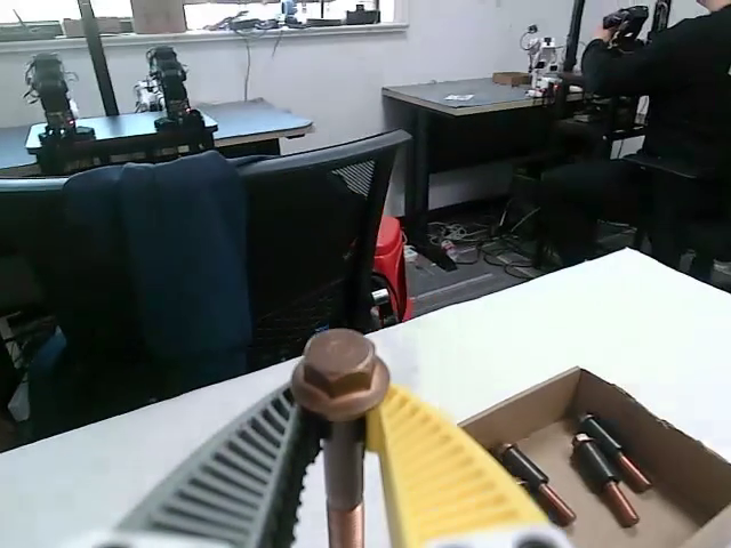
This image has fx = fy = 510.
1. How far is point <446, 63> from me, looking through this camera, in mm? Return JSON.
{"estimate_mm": 2526}
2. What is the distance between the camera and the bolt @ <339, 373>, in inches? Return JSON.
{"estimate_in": 4.1}
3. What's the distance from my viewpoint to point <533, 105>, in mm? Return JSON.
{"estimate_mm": 2371}
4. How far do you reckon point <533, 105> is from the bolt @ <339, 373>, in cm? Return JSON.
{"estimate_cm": 252.2}
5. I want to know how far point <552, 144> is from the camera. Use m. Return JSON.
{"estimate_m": 2.324}
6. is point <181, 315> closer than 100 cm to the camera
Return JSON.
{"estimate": true}
